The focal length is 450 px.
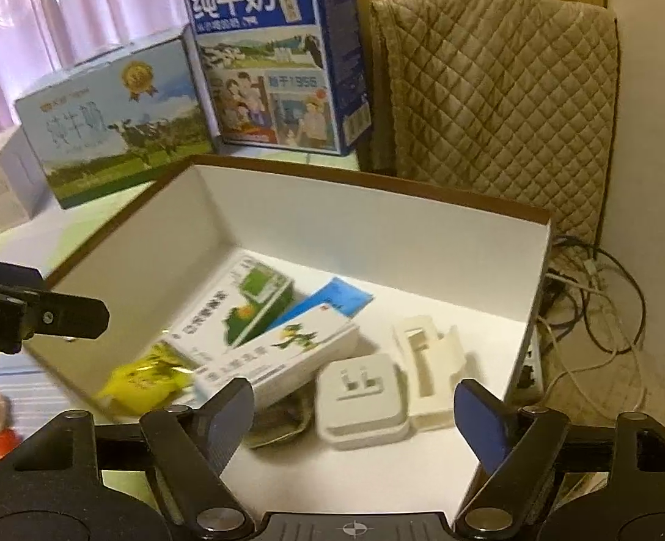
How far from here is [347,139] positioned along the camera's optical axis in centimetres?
60.1

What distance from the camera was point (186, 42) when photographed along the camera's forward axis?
54.9 cm

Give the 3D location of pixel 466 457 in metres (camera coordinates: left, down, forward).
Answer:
(-0.091, 0.128, 0.285)

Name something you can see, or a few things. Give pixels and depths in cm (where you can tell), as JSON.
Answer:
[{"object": "quilted cover", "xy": [502, 98], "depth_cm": 65.2}, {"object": "white hair clip", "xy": [431, 368], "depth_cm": 30.9}, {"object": "power strip", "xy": [530, 374]}, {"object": "white plug charger", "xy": [361, 398], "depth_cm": 30.2}]

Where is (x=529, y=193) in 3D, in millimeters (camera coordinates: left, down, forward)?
(-346, -137, 749)

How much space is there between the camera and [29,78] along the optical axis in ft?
4.403

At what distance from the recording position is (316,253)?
1.422 feet

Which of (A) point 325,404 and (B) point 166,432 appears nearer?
(B) point 166,432

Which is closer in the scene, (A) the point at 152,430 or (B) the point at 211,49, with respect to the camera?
(A) the point at 152,430

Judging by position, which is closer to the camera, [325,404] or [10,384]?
[325,404]

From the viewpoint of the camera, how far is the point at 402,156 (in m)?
0.697

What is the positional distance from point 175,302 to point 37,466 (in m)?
0.396

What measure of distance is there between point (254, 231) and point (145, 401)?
0.672 ft

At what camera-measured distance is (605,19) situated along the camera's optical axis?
572 millimetres

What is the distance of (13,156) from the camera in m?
0.617

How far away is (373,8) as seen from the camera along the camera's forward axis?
57.5 cm

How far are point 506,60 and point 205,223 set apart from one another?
0.504 m

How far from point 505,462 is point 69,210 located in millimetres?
742
